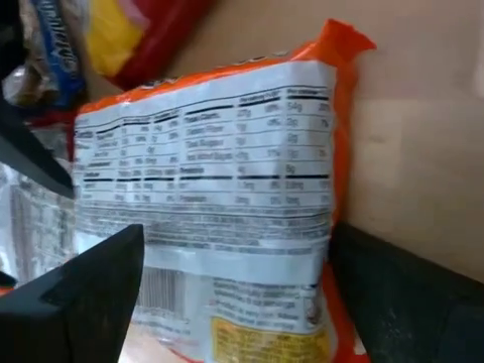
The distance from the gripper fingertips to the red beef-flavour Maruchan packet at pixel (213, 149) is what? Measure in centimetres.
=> 3.1 centimeters
